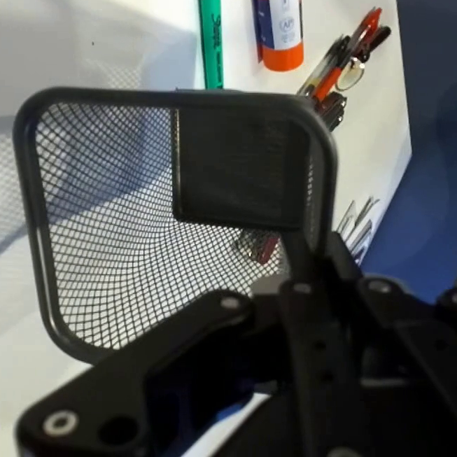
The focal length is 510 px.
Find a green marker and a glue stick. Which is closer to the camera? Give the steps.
Green marker: at (215, 39), depth ≈ 28.8 cm
Glue stick: at (274, 41), depth ≈ 32.6 cm
Compare the depths: 28.8 < 32.6
Closer to the camera: green marker
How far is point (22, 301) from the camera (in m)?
0.251
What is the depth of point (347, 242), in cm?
68.9
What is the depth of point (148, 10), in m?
0.248
